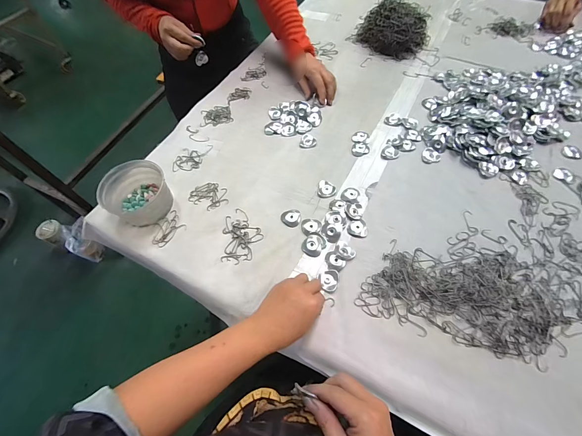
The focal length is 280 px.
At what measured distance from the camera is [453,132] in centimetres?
59.3

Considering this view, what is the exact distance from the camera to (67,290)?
1299 mm

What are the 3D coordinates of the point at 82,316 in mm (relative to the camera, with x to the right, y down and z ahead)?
(-953, 452, 1283)

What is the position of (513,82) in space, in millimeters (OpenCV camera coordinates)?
(538, -328, 677)

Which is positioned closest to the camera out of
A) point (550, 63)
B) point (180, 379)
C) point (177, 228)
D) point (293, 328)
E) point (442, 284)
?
point (180, 379)

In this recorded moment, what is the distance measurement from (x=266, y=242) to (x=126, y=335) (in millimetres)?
1148

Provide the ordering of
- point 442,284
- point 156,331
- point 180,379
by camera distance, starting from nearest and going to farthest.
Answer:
point 180,379 < point 442,284 < point 156,331

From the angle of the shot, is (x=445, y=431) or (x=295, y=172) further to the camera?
(x=295, y=172)

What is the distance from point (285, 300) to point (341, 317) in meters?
0.117

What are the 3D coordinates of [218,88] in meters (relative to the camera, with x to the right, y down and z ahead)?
(-0.192, -0.341, 0.736)

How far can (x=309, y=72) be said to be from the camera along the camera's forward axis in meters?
0.650

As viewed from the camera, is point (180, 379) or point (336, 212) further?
point (336, 212)

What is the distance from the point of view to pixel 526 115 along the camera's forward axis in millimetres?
602

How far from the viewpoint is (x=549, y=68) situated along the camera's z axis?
2.343 feet

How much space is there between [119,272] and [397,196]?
135.1cm

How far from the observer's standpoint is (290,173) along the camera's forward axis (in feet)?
1.906

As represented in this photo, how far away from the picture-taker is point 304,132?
0.632m

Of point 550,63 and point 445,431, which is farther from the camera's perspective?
point 550,63

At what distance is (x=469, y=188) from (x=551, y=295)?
0.217m

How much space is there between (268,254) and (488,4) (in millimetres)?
1103

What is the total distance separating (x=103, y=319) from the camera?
1.296 m

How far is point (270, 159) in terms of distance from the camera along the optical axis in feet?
1.961

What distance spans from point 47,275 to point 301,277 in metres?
1.486
